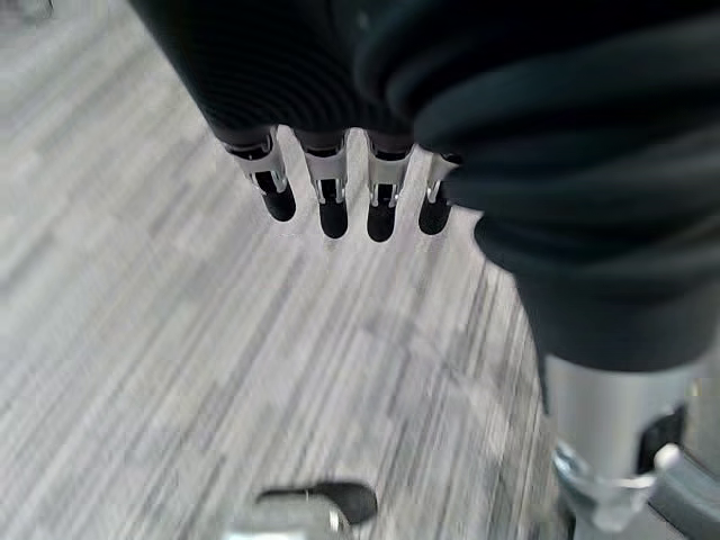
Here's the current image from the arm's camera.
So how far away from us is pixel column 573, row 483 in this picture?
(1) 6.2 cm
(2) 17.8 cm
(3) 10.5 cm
1
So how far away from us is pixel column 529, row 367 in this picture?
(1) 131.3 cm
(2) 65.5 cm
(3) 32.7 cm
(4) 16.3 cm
2
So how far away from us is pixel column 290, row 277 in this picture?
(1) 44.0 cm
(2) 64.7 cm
2
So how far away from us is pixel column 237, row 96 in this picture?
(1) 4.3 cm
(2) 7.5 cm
2
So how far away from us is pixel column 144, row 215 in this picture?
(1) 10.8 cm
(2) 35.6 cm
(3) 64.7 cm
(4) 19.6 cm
3
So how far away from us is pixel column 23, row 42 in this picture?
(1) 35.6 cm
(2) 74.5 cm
2
